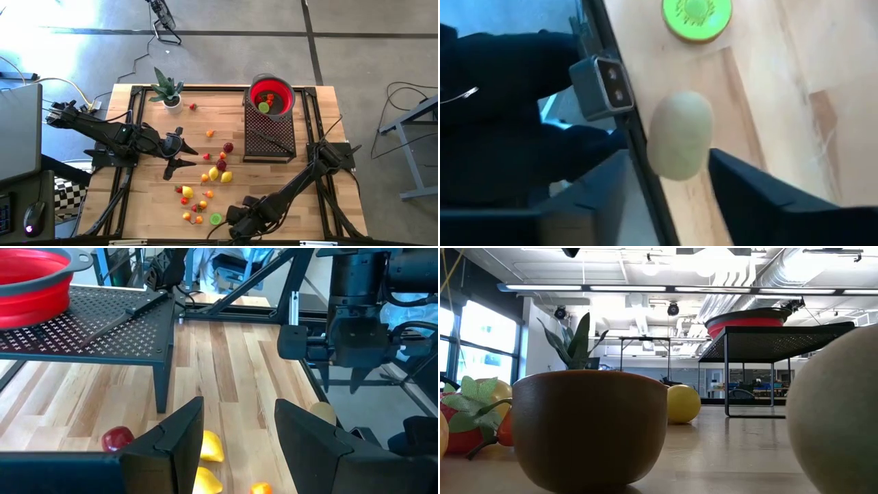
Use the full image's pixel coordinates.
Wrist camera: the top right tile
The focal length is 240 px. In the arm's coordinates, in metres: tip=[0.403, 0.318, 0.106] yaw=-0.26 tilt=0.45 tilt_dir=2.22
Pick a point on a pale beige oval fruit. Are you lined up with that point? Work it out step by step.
Pale beige oval fruit: at (679, 134)
Where the gripper would land: (693, 138)
Gap right in the image ≈ -0.008 m
Gap up in the image ≈ 0.002 m
Image right, in the arm's axes = (cos(yaw), sin(yaw)) = (cos(-0.26), sin(-0.26)) = (0.966, -0.257)
Image up, in the arm's axes = (-sin(yaw), cos(yaw)) = (0.257, 0.966)
Move = gap right · image right + gap up · image up = -0.008 · (0.966, -0.257) + 0.002 · (0.257, 0.966) = (-0.007, 0.004) m
New position = tip + move = (0.403, 0.318) + (-0.007, 0.004) = (0.396, 0.322) m
Length of the move = √((-0.007)² + 0.004²) = 0.008 m
Lined up (within 0.02 m)? 0.008 < 0.02, so yes
